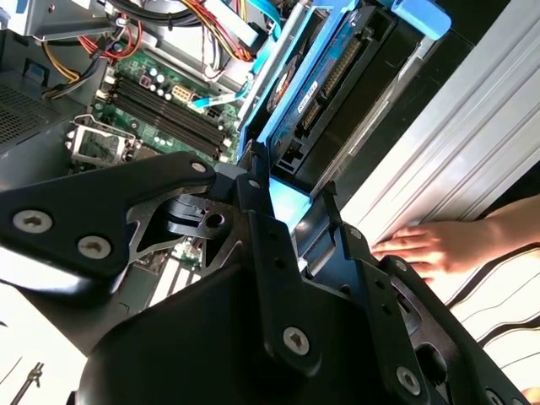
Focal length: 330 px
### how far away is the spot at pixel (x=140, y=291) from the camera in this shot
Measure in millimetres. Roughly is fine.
The spot at pixel (x=140, y=291) sits about 422 mm away.

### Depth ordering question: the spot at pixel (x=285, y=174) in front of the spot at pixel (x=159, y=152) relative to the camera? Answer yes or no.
Yes

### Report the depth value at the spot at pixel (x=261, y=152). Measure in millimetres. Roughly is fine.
It's roughly 149 mm from the lens.

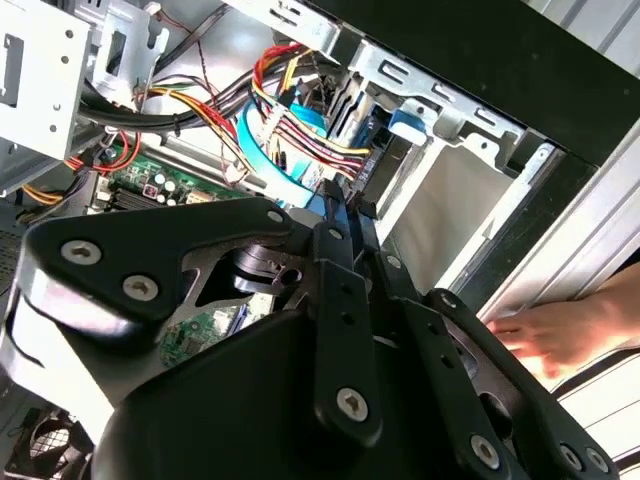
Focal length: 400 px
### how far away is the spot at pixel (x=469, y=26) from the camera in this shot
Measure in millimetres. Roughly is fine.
The spot at pixel (x=469, y=26) sits about 149 mm away.

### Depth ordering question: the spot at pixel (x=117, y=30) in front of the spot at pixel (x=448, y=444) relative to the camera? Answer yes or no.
No

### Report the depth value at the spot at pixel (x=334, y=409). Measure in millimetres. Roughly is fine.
It's roughly 61 mm from the lens.

